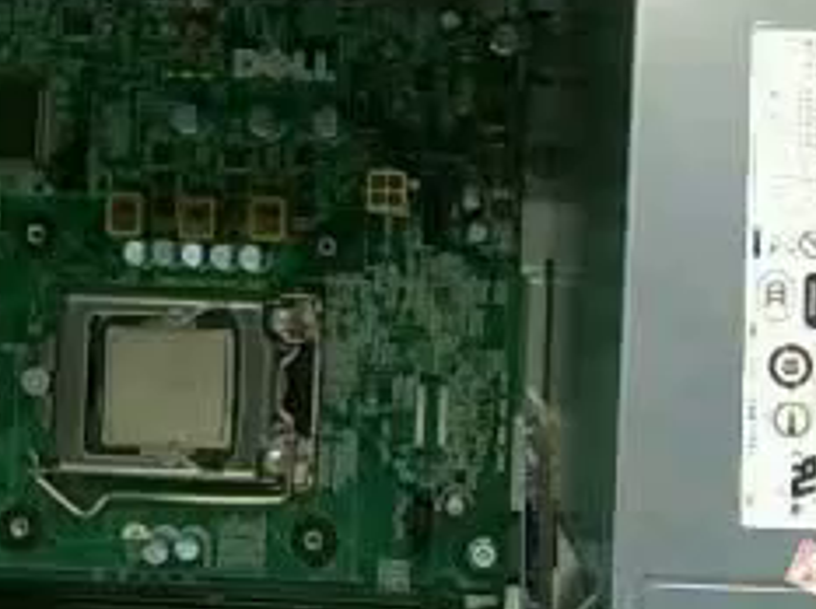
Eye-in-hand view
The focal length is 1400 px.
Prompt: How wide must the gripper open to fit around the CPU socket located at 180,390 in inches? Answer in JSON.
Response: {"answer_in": 2.6}

